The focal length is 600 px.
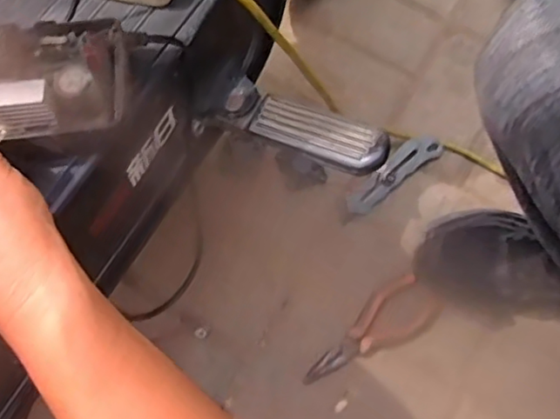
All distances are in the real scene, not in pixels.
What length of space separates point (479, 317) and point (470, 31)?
0.373 metres

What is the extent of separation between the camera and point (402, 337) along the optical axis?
0.671 metres

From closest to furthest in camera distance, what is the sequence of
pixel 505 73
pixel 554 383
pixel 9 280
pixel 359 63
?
1. pixel 9 280
2. pixel 505 73
3. pixel 554 383
4. pixel 359 63

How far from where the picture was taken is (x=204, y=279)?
0.675 metres

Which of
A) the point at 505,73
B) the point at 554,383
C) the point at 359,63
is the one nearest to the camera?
the point at 505,73

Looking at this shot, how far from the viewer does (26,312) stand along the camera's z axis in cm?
24.3

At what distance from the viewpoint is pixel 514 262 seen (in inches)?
26.81

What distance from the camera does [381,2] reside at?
0.795 meters

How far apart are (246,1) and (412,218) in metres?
0.383

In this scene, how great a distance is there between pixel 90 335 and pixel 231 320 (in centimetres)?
43.0

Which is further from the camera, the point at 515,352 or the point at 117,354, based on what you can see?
the point at 515,352

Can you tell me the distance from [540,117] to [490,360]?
0.406m

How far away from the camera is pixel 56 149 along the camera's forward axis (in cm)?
34.2

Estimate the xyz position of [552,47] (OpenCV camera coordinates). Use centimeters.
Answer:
(13.2, -8.1, 30.8)

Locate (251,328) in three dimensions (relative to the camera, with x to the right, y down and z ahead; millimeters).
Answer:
(-35, 126, 673)

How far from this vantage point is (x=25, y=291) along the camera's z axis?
24.2 cm

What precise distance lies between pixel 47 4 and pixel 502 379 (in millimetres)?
563

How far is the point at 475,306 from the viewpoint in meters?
0.673

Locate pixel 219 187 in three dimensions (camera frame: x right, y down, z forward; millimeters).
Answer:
(-71, -27, 688)

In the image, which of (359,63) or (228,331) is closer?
(228,331)

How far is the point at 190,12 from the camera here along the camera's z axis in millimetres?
402

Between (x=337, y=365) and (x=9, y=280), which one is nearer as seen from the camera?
(x=9, y=280)
